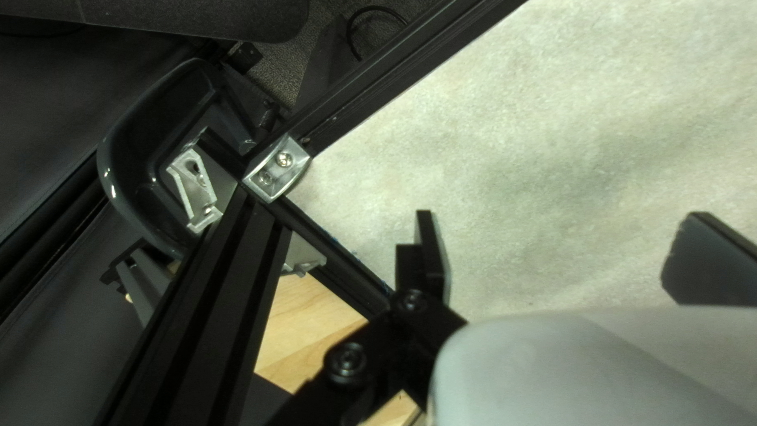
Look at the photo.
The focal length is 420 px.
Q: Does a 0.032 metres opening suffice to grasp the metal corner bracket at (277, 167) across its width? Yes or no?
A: Yes.
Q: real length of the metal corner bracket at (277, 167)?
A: 0.035 metres.
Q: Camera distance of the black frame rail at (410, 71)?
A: 0.202 metres.
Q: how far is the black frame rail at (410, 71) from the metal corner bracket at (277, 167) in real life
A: 0.086 metres.
